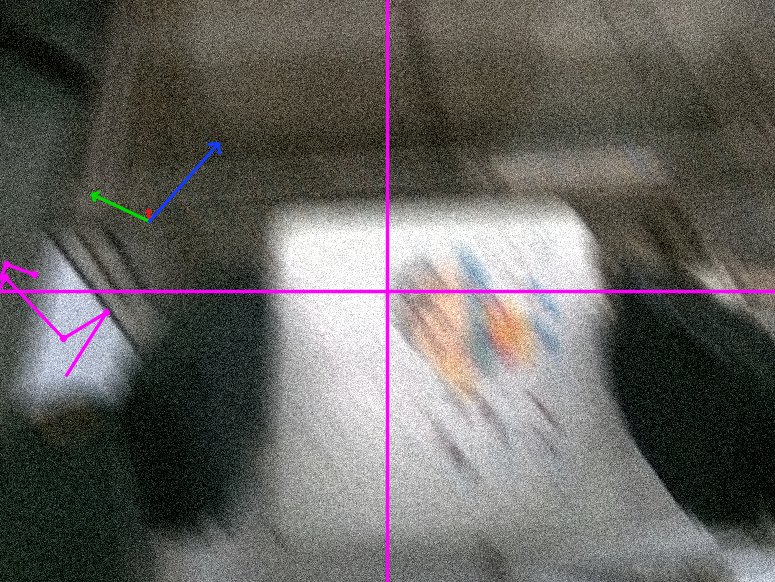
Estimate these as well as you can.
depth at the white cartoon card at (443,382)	94 millimeters
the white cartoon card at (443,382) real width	53 millimeters
